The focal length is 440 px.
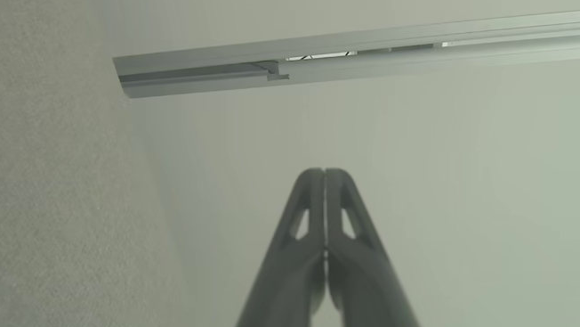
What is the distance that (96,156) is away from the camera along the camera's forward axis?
0.328 metres

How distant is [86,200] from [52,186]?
4.1cm

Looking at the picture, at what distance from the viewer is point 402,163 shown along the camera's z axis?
2.032 feet

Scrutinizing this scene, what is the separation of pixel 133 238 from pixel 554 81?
527mm

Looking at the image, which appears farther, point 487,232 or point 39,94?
point 487,232

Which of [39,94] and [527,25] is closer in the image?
[39,94]

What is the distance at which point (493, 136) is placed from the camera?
0.585 m

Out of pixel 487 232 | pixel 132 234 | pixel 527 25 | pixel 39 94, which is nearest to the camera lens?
pixel 39 94

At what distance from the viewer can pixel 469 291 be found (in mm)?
758

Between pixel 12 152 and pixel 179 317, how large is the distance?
1.010 ft

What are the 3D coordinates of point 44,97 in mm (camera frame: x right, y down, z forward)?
(-146, -39, 269)

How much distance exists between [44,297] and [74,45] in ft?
0.547

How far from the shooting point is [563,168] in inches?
23.99

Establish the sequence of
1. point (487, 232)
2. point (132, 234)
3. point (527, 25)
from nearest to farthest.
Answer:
point (132, 234) < point (527, 25) < point (487, 232)

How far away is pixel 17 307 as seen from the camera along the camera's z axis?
0.232m

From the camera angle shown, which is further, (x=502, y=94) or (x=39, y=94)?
(x=502, y=94)

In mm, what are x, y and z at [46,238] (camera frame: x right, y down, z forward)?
(-136, 41, 261)

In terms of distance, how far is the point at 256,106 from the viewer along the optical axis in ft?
1.950

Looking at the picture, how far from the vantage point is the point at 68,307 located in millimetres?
275

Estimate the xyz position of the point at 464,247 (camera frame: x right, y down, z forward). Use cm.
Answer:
(27.9, 13.5, 70.2)

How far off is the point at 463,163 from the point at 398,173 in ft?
0.315

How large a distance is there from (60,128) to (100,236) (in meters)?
0.083

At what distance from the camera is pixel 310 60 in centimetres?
57.2
